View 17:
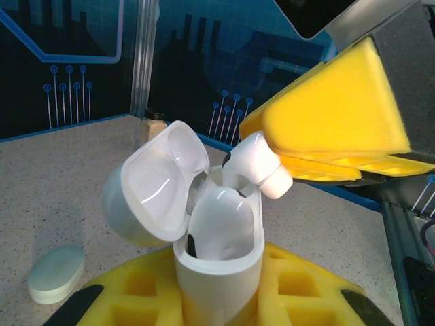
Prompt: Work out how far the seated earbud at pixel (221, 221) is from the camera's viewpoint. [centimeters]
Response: 5.9 cm.

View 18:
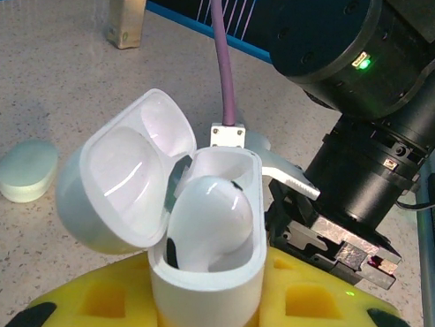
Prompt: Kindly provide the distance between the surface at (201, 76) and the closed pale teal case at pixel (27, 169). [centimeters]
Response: 32.2 cm.

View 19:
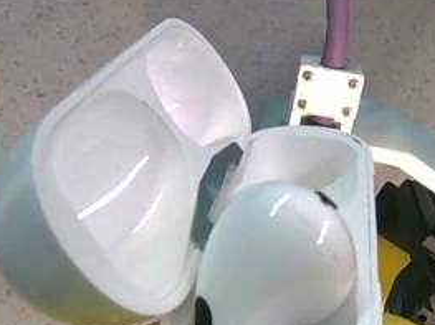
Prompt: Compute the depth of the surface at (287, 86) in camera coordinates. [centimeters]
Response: 43.8 cm.

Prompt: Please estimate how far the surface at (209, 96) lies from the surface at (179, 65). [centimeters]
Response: 0.7 cm.

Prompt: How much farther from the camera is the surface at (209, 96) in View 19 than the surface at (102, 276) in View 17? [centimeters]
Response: 3.2 cm.

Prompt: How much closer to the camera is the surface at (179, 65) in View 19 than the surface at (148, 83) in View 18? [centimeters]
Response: 38.3 cm.

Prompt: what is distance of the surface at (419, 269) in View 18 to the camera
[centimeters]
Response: 35.4 cm.

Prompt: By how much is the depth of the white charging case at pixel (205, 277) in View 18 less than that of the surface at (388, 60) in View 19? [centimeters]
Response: 43.6 cm.

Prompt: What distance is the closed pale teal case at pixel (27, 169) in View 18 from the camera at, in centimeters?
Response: 27.7 cm.

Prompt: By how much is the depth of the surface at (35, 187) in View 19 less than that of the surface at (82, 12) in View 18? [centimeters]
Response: 54.6 cm.

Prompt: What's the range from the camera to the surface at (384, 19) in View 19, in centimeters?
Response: 54.4 cm.

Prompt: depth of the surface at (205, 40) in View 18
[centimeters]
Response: 65.1 cm.

